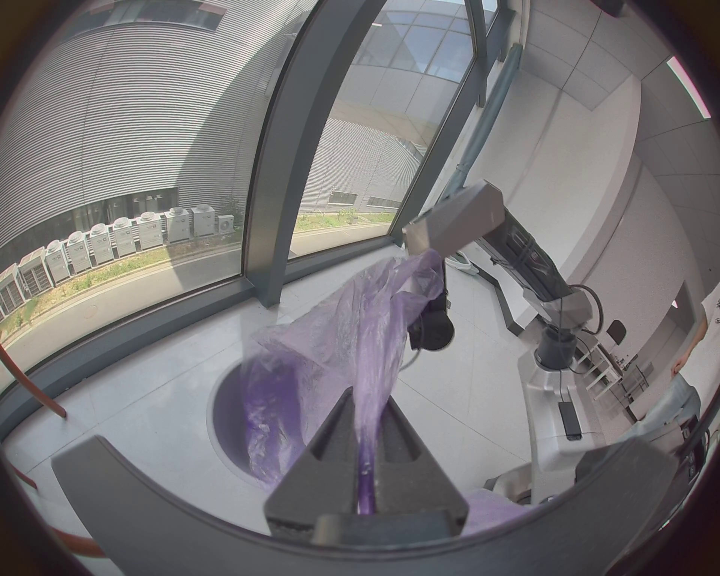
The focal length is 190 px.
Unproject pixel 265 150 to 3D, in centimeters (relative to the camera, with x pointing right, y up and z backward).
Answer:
(-25.8, 37.6, -43.4)

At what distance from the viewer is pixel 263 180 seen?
0.474 metres

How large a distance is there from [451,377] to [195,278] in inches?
41.44

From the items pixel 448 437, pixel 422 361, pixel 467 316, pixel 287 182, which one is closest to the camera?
pixel 287 182

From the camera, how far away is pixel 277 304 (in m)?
0.717

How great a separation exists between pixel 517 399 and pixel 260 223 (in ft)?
4.659

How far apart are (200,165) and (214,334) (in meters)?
0.483

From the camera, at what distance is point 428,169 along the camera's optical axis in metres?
1.507

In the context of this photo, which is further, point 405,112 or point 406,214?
point 406,214

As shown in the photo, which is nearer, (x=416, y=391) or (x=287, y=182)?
(x=287, y=182)

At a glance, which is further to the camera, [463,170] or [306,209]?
[463,170]

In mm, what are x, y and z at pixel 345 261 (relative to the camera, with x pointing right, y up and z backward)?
(-88, 163, -1202)

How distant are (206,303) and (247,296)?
15.6cm

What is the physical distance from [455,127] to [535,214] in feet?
4.804

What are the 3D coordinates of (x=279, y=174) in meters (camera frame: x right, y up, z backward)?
(-0.207, 0.292, -0.439)

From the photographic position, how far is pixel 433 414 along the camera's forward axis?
58.6cm

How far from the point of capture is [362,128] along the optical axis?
29.20 inches

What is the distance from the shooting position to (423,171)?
5.013ft

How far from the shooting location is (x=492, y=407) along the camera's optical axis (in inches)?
27.18

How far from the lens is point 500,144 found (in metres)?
1.695

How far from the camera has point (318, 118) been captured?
0.372 meters

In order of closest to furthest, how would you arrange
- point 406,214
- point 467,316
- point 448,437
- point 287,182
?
point 287,182, point 448,437, point 467,316, point 406,214

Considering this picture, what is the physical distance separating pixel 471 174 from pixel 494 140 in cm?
54.1
